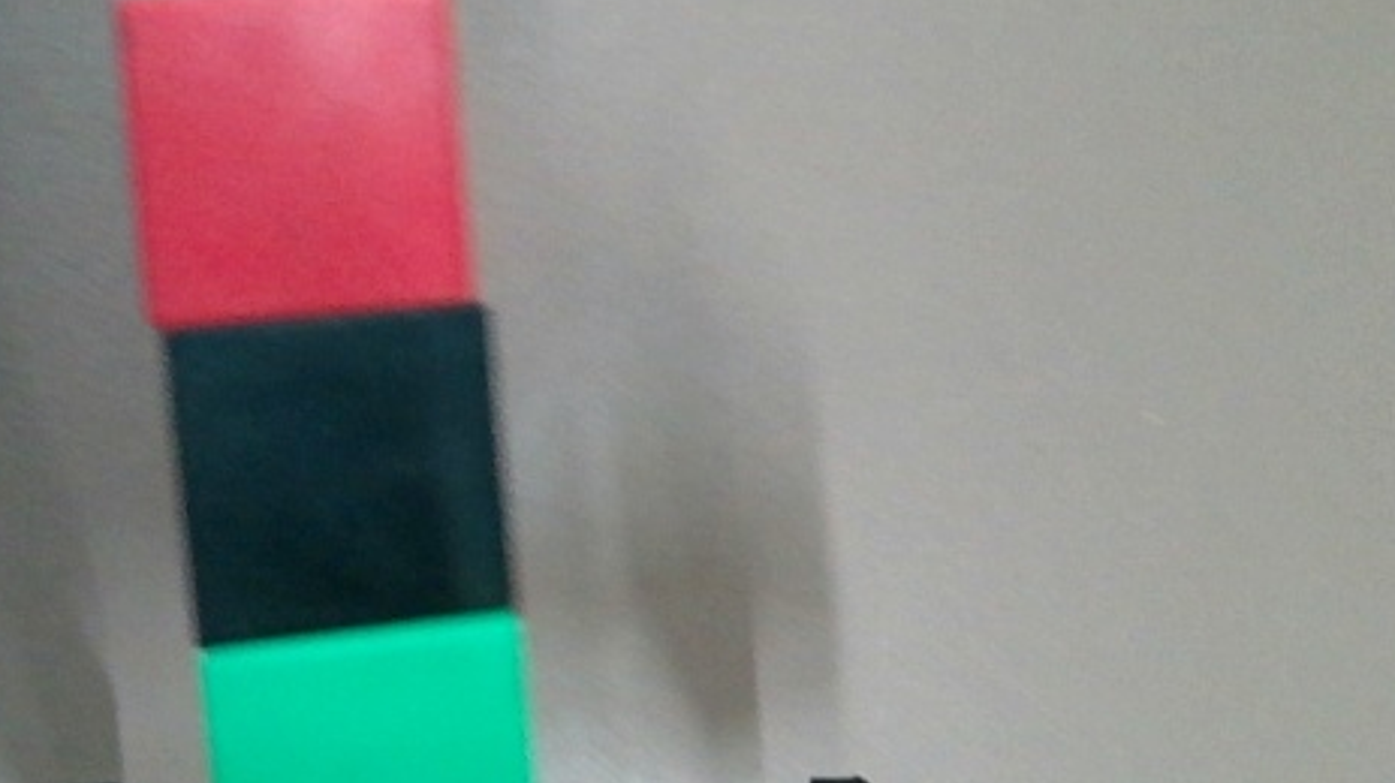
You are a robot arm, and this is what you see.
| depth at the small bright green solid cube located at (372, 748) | 12.4 cm |
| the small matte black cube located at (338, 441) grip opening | 3.3 cm |
